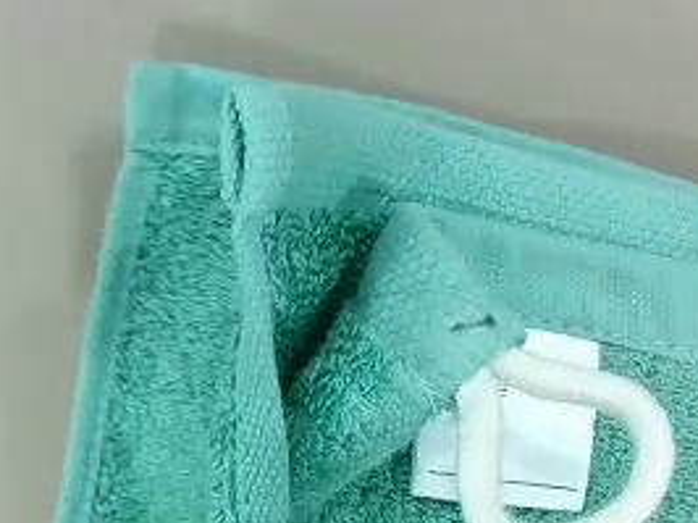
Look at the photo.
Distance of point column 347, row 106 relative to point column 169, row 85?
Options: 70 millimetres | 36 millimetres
36 millimetres
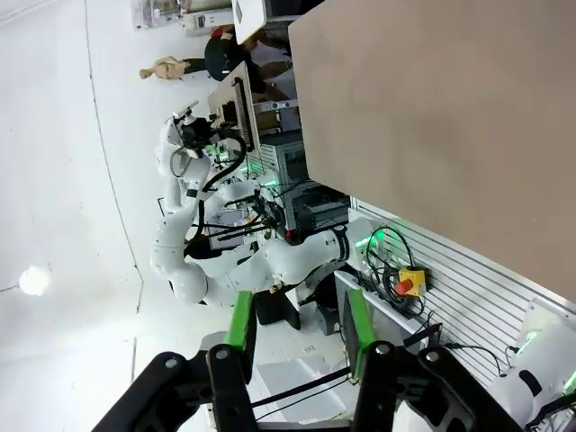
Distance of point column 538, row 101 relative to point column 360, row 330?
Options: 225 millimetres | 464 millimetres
464 millimetres
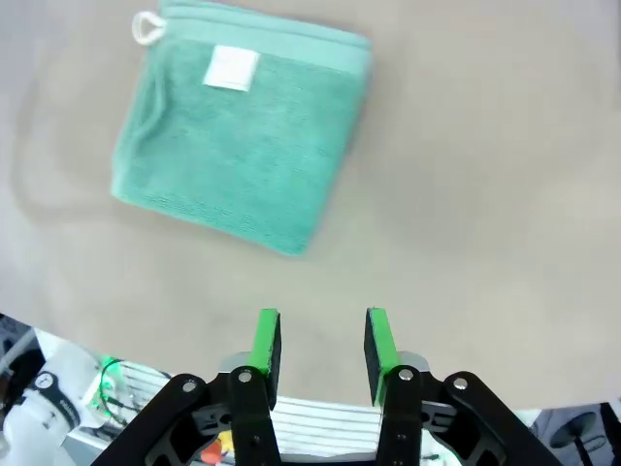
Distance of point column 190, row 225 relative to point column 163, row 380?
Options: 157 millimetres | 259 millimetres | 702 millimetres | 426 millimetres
426 millimetres
